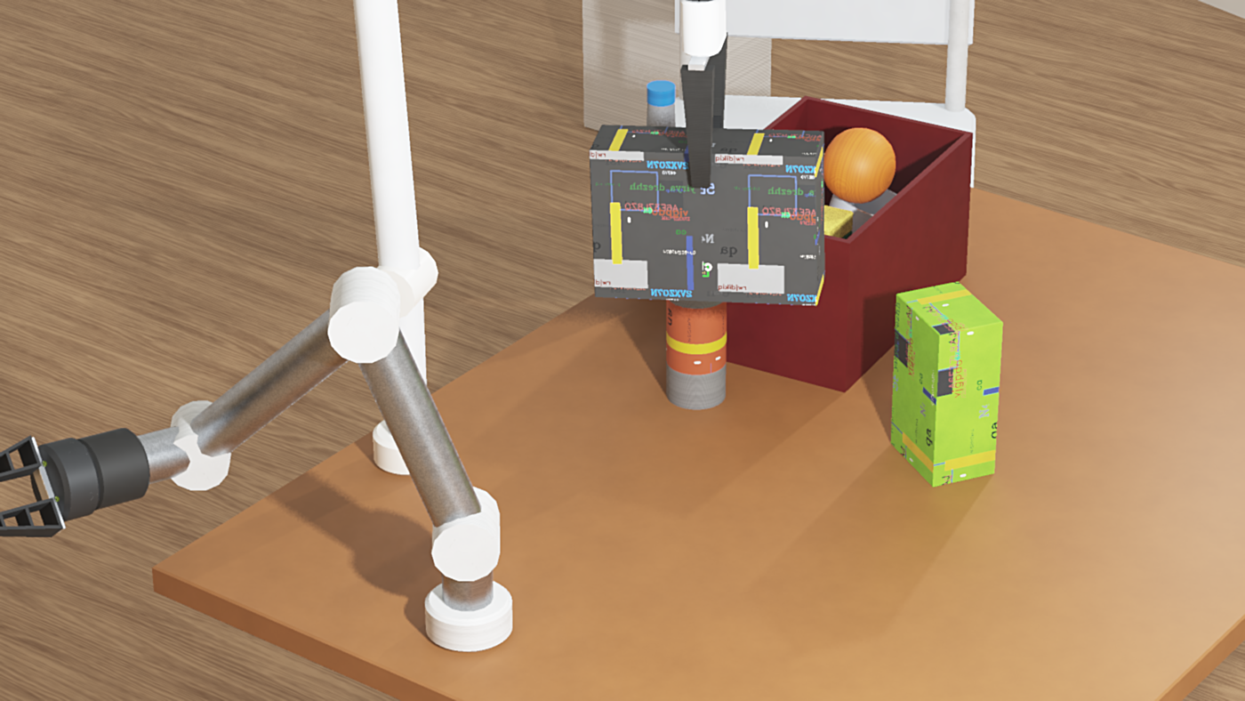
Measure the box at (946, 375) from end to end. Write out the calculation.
Actual size ≈ 19.4 cm
Endpoints: (942, 484), (950, 283)
Size in the image = √((950 − 942)² + (484 − 283)²) = 201 px
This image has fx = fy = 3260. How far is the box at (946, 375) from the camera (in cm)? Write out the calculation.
Distance from the camera = focal length × actual size / size in the image = 3260 × 19.4 / 201 = 314.6 cm
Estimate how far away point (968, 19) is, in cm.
457.2
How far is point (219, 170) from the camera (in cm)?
555.0
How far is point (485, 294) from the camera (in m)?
5.14
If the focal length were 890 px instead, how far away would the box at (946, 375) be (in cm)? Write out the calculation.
Distance from the camera = focal length × actual size / size in the image = 890 × 19.4 / 201 = 85.9 cm
